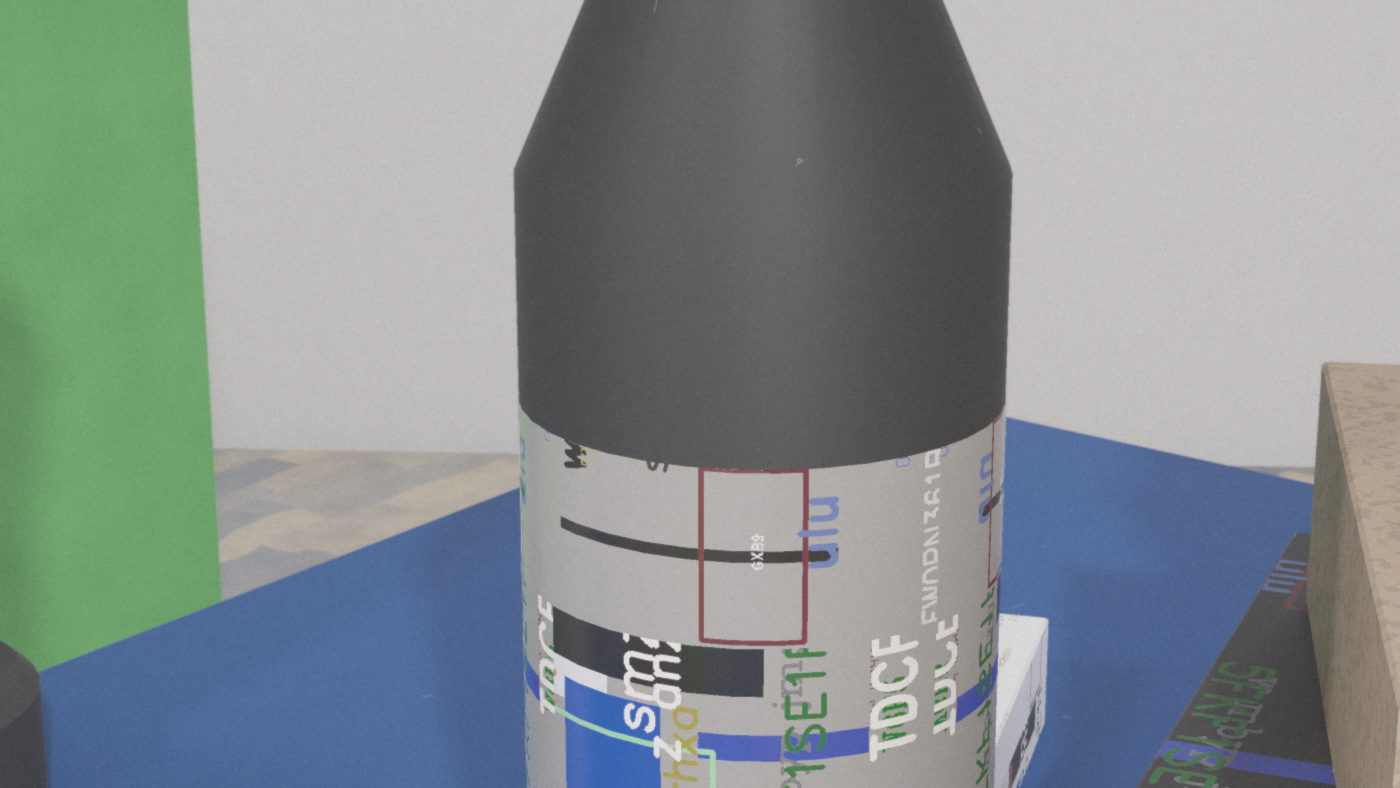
Q: Which of the surface at column 176, row 558 and the surface at column 1386, row 418 is at the greater distance from the camera?
A: the surface at column 176, row 558
Q: Which of the surface at column 1369, row 387 and the surface at column 682, row 211 is at the greater distance from the camera?
A: the surface at column 1369, row 387
Q: Which of the surface at column 233, row 314 and the surface at column 574, row 596 is at the greater distance from the camera?
A: the surface at column 233, row 314
Q: What's the camera depth reading for the surface at column 1214, row 319?
A: 301.7 cm
Q: Straight-line distance, the surface at column 176, row 558 to the surface at column 1386, row 418?
A: 78.0 cm
